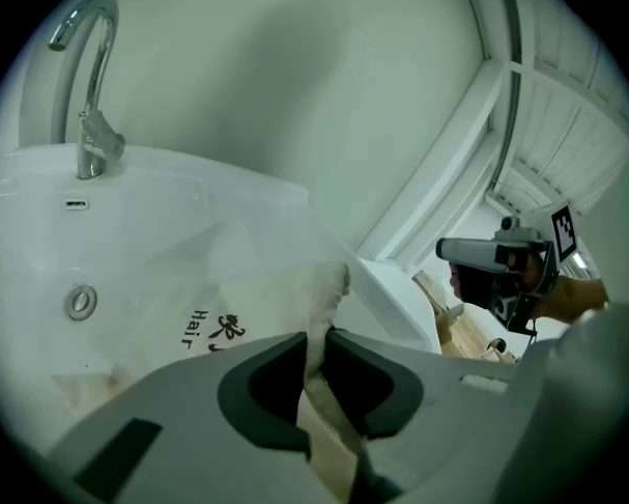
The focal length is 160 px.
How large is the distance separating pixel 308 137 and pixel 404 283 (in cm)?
125.5

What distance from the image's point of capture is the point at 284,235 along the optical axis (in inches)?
13.75

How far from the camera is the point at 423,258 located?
7.256ft

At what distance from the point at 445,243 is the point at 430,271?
3.20m

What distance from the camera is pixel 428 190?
0.87 metres

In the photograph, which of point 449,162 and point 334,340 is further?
point 449,162

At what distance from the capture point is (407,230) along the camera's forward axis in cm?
110.9

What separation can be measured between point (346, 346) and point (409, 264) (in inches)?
88.14

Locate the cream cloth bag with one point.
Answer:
(230, 296)

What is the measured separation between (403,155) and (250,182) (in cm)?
87.9

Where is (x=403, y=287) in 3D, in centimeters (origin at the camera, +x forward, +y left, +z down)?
(111.7, -70.2, 28.4)

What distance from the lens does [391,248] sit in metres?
1.18

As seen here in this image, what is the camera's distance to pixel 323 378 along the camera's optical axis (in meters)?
0.09

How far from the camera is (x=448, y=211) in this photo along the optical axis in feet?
4.93

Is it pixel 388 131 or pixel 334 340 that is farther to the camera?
pixel 388 131

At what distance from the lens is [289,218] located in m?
0.40

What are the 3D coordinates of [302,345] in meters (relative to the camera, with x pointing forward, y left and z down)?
(0.091, 0.008, 0.060)

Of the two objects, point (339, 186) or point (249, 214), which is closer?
point (249, 214)
